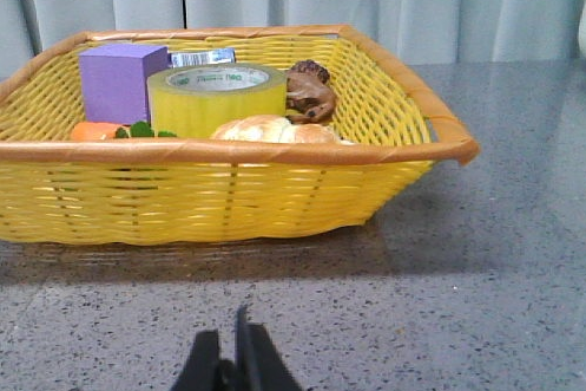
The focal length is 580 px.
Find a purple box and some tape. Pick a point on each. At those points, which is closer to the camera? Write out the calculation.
Purple box: pixel (122, 77), depth ≈ 49.4 cm
Tape: pixel (216, 99), depth ≈ 41.4 cm
Compare the depths: 41.4 < 49.4
Answer: tape
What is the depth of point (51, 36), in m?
0.748
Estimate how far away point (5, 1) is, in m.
0.727
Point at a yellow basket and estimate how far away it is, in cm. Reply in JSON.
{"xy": [168, 175], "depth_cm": 26.4}
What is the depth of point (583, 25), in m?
0.642
